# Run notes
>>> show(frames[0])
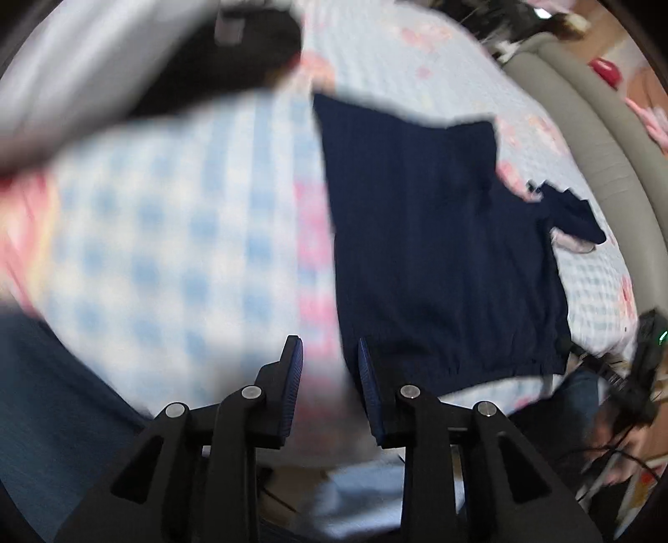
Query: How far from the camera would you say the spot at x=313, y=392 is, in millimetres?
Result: 118 millimetres
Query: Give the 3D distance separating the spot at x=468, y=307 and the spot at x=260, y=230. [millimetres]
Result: 151 millimetres
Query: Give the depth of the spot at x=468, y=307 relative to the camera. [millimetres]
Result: 169 millimetres
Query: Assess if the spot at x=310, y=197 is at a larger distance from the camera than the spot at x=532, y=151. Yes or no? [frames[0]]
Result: No
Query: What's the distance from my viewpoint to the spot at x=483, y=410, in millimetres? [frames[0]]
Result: 61 millimetres
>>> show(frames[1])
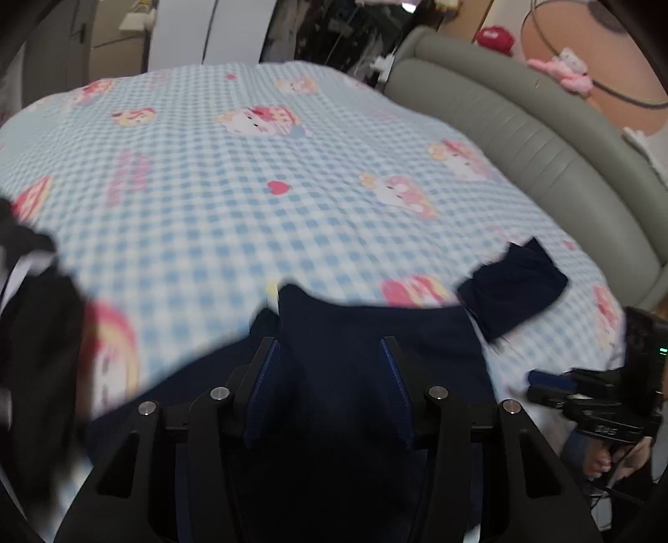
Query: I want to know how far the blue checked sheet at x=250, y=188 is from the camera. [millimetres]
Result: 340 millimetres
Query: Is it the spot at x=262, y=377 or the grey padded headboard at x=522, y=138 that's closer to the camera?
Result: The spot at x=262, y=377
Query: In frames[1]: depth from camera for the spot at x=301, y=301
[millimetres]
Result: 231 millimetres
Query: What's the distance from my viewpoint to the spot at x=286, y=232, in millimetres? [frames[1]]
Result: 303 millimetres
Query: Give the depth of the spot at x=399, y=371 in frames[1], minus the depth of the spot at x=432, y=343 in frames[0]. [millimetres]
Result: -62 millimetres
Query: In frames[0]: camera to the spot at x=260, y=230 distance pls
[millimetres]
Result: 129 millimetres
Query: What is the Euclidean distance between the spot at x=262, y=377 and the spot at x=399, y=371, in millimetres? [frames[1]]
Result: 50 millimetres
